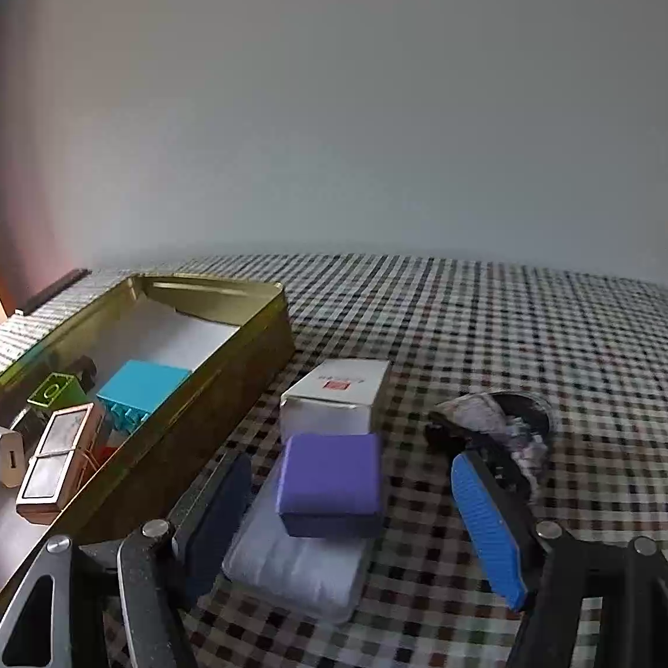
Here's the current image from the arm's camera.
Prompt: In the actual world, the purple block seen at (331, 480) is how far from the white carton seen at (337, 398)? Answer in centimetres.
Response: about 3.9 cm

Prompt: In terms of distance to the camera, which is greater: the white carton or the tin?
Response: the tin

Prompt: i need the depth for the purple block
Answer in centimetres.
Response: about 12.6 cm

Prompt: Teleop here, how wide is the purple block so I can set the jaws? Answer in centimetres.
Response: about 3.8 cm

